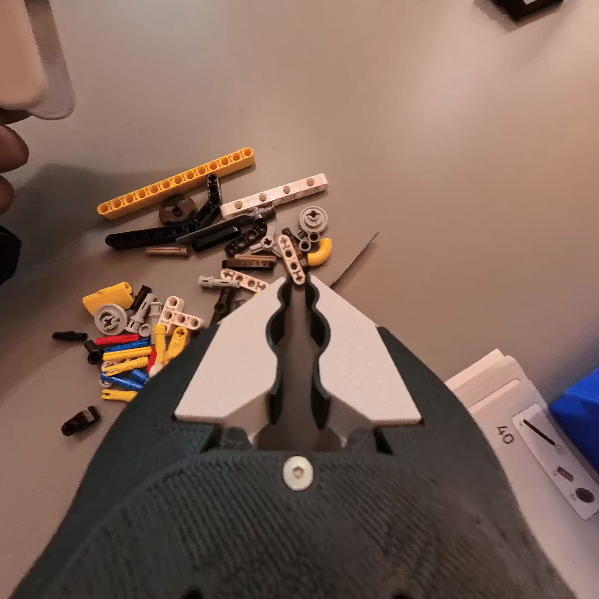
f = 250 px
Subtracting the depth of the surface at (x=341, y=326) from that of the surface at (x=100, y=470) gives -4.1 cm.
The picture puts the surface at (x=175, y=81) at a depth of 18.3 cm.
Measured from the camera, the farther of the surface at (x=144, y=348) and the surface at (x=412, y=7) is the surface at (x=412, y=7).
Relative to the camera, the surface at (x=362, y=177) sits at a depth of 17.2 cm.
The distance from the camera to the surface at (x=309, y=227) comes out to 16.0 cm.
